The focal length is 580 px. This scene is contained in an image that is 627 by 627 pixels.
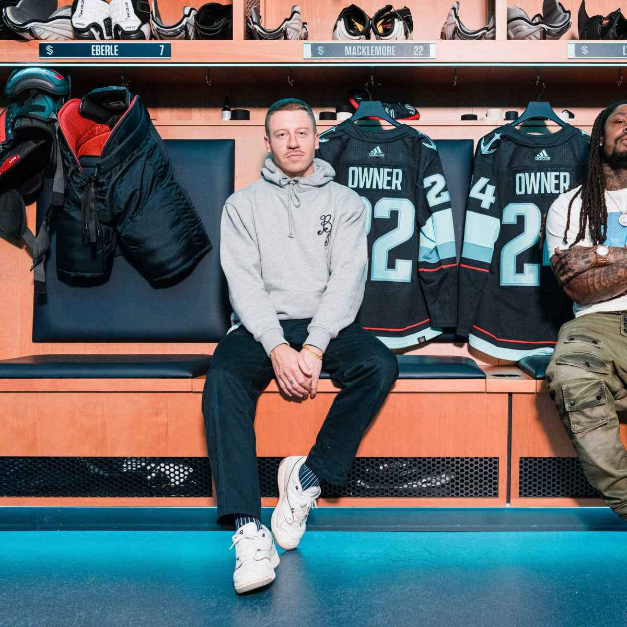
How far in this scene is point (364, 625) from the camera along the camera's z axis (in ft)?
3.67

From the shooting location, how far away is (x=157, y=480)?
1.69 m

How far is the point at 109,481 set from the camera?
5.44 ft

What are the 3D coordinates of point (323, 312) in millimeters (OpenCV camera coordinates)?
(28, -4, 1578)

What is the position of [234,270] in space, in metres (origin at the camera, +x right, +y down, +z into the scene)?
(-0.23, -0.12, 1.65)

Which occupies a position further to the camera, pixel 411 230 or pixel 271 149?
pixel 411 230

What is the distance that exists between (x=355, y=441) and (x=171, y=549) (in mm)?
543

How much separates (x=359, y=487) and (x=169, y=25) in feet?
5.81

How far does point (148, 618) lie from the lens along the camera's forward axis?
45.1 inches

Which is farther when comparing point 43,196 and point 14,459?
point 43,196

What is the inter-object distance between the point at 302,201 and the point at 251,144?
1.93 feet

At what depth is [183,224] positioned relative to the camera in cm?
204

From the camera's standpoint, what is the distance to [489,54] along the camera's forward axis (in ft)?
6.93

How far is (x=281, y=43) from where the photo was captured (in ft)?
7.03

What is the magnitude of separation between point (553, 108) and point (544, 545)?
177cm

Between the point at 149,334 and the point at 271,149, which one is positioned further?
the point at 149,334

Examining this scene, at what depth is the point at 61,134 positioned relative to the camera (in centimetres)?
198

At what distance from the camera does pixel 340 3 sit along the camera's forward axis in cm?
244

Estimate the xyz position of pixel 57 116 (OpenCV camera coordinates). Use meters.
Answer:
(-0.91, -0.70, 2.04)

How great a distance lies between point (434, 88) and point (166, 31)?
3.58ft

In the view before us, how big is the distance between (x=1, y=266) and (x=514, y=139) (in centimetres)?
195
